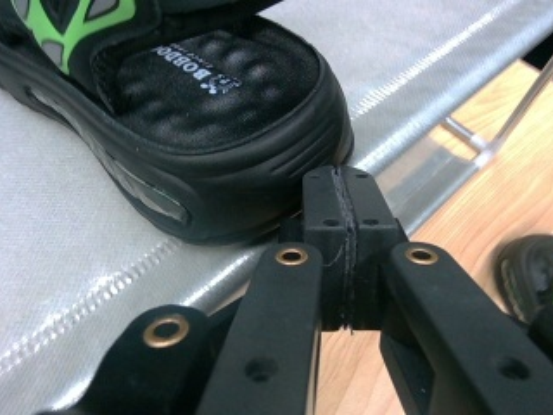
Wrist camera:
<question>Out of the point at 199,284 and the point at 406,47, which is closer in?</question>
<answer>the point at 199,284</answer>
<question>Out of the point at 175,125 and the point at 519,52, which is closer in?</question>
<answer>the point at 175,125</answer>
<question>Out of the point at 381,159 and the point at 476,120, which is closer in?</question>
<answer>the point at 381,159</answer>
